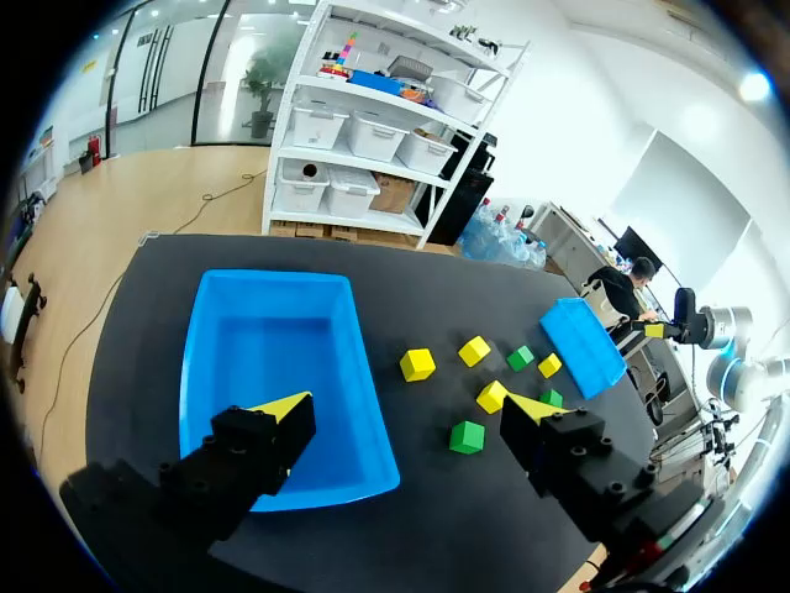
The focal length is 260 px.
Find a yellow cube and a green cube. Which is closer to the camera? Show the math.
Yellow cube: at (417, 365), depth ≈ 30.6 cm
Green cube: at (467, 437), depth ≈ 25.9 cm
Compare the depths: 25.9 < 30.6
Answer: green cube
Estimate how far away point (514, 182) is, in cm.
232.1
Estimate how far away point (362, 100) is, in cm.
132.2
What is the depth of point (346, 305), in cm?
27.4
